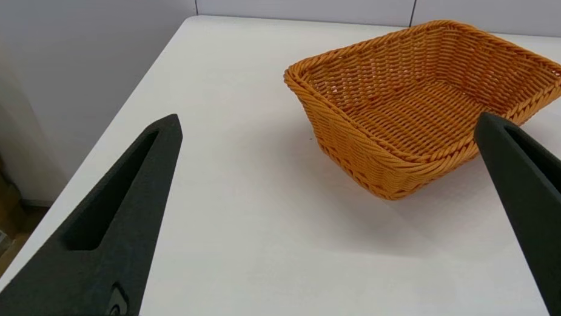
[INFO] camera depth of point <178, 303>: 30 cm
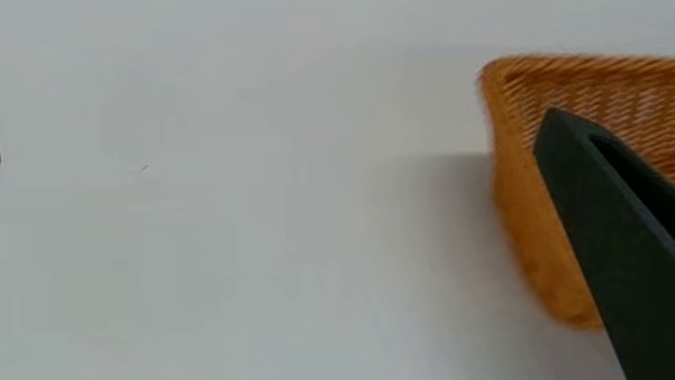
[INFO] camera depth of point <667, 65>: 53 cm
